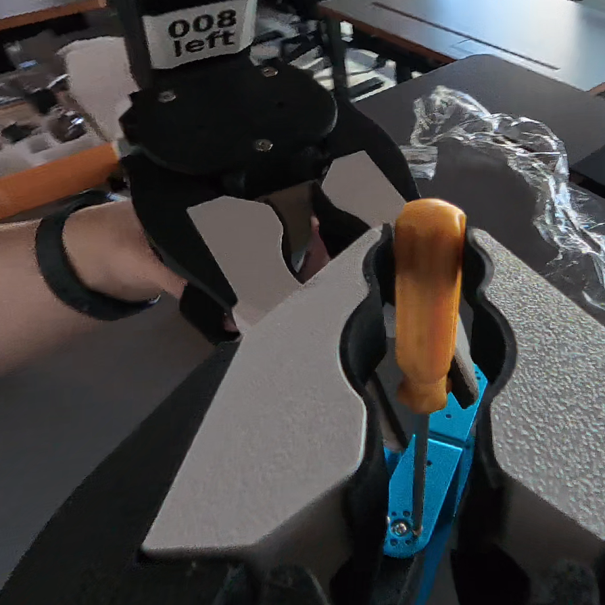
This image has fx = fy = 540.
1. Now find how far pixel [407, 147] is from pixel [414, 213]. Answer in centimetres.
approximately 47.2 cm
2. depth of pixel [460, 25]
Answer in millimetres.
approximately 1875 mm
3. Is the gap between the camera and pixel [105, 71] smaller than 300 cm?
yes
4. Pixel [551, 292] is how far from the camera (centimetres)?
approximately 9.9 cm
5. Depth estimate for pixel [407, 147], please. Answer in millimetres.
approximately 567 mm
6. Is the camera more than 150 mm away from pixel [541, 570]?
no
